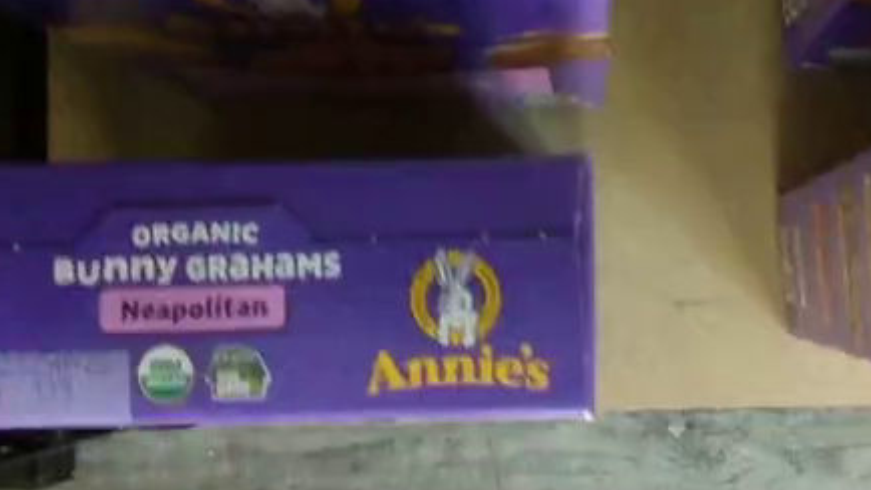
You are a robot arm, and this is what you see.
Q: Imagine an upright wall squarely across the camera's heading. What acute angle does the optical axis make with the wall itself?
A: 8°.
